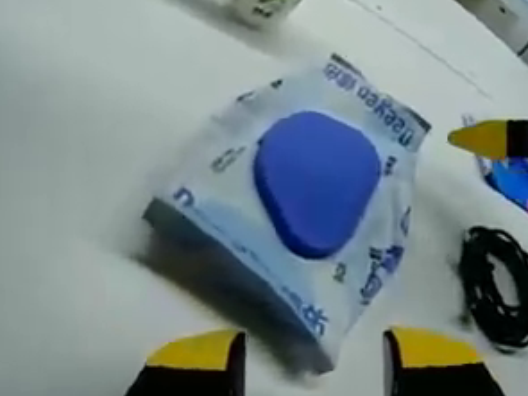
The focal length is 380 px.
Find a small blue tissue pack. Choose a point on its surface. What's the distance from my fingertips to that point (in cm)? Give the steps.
Where the fingertips would meet: pixel (308, 313), depth ~ 12.4 cm
Small blue tissue pack: pixel (287, 196), depth ~ 19.0 cm
Forward = object depth - fingertip depth = 19.0 - 12.4 = 6.6 cm
Right of the fingertips ~ -1.2 cm
Down from the fingertips ~ -3.6 cm
Straight-line distance = sqrt(forward**2 + right**2 + down**2) = sqrt(6.6**2 + (-1.2)**2 + (-3.6)**2) = 7.6 cm
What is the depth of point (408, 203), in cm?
25.1
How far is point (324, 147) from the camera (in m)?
0.228
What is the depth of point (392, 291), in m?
0.209
